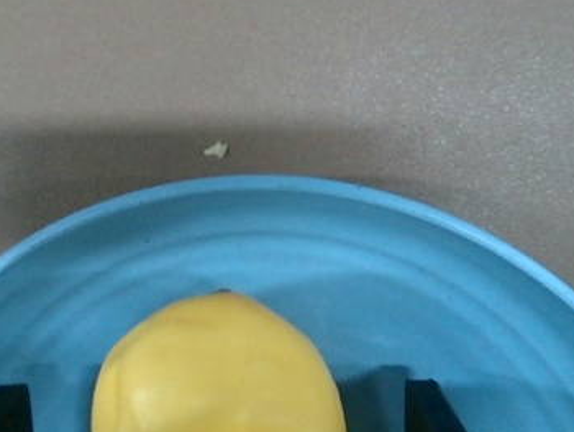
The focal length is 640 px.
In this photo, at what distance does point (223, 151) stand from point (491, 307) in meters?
0.07

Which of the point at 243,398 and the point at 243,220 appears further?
the point at 243,220

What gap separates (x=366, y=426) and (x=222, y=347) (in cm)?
5.6

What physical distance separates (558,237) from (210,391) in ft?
0.30

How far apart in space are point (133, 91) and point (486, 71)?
86 mm

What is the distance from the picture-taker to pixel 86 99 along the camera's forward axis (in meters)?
0.16

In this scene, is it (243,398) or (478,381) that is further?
(478,381)

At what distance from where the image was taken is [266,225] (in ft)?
0.49

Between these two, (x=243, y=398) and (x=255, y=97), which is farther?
(x=255, y=97)

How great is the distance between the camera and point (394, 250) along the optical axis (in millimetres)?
148

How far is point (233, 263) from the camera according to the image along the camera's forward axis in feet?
0.50

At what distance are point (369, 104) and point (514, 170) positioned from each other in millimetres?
38

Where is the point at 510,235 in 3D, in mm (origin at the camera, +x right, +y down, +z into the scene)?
(53, 4, 155)

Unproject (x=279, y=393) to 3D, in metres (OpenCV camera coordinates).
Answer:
(-0.001, 0.032, 0.119)

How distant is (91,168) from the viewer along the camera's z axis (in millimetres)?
159

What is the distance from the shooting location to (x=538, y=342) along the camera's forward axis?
0.480 feet

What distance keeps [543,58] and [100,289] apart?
0.390 ft

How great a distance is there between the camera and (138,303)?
154 mm

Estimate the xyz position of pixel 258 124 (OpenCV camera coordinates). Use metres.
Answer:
(-0.007, -0.023, 0.155)

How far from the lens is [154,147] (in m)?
0.16

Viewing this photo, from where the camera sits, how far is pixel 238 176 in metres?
0.14
